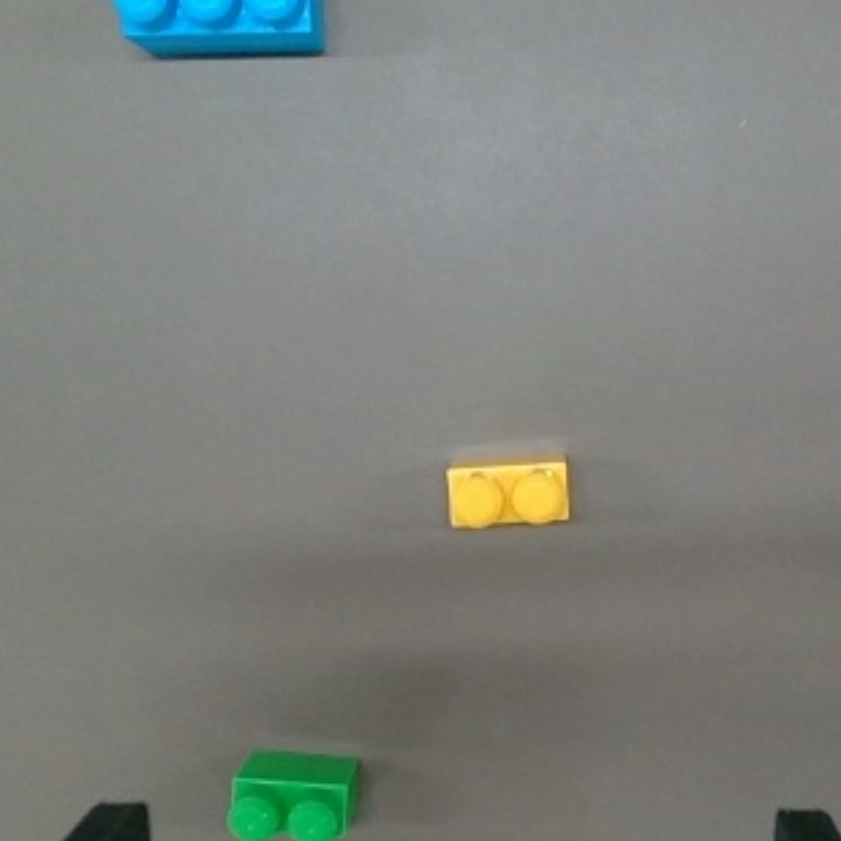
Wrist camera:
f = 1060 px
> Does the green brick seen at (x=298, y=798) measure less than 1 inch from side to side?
no
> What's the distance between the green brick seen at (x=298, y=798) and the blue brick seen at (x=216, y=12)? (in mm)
404 millimeters
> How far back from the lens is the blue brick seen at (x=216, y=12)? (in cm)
50.8 centimeters
